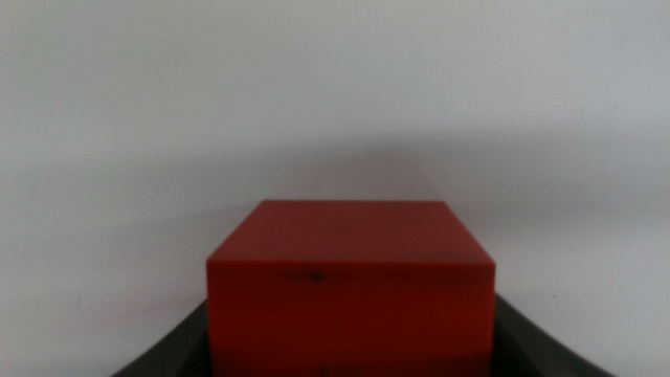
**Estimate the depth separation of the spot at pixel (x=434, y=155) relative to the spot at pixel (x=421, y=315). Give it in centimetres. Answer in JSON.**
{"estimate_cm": 4.2}

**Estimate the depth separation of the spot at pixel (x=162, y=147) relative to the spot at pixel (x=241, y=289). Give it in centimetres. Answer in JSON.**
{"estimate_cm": 4.5}

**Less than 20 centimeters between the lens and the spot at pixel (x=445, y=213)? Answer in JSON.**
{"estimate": true}

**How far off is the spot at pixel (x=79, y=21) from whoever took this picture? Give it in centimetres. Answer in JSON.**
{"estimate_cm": 12.6}

